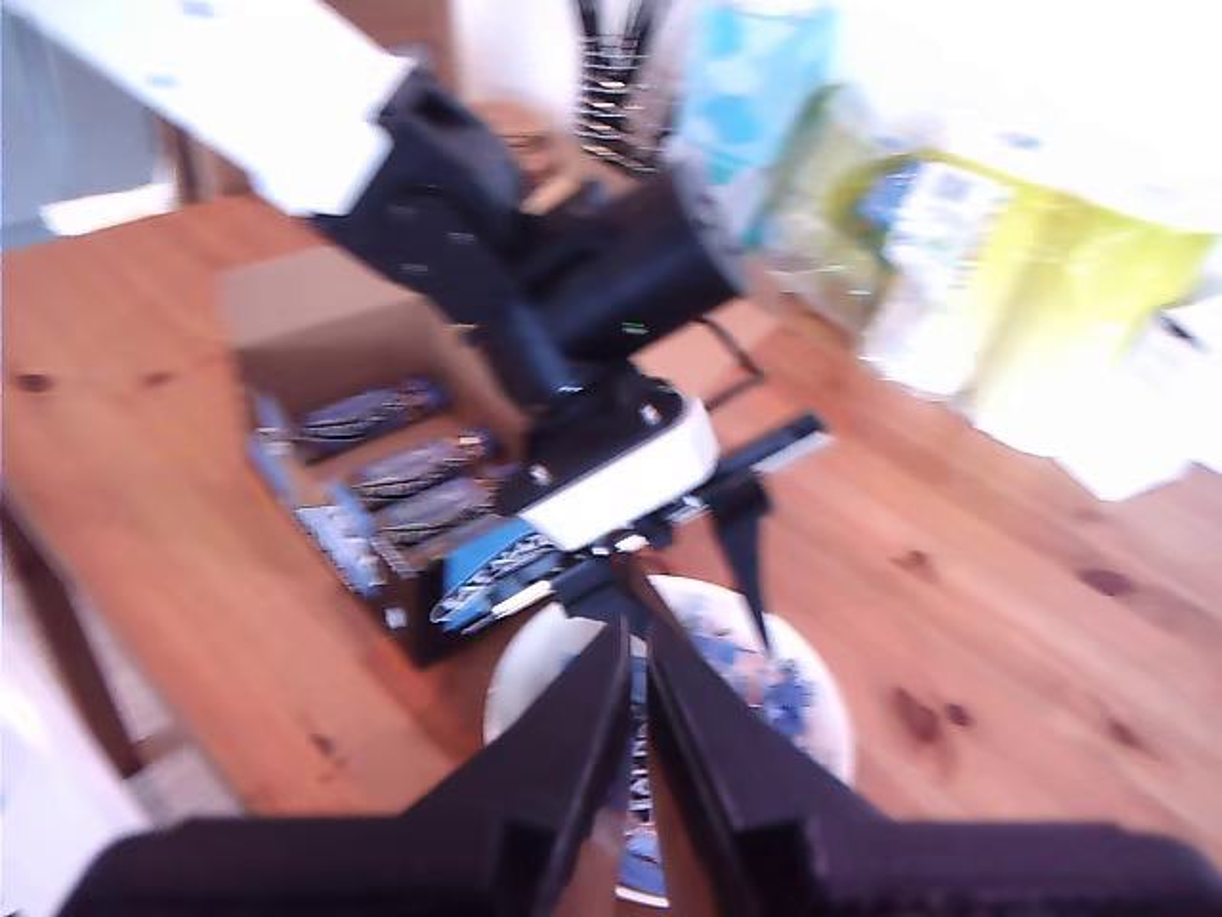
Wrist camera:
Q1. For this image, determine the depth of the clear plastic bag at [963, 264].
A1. 27 inches

